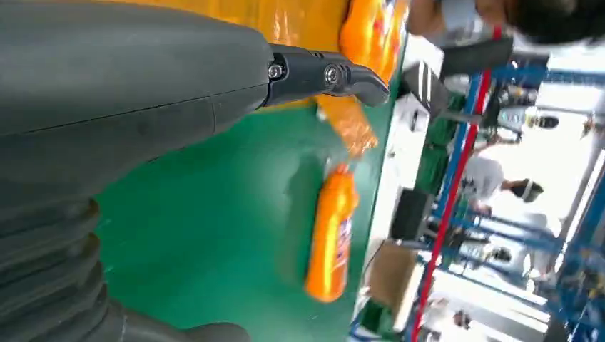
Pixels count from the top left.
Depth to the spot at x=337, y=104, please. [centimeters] I'd estimate 47 cm.
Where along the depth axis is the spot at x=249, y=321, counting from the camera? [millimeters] About 483 mm from the camera.
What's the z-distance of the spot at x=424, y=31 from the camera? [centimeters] Maybe 73 cm.
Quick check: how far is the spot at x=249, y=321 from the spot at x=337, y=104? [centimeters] I get 37 cm.
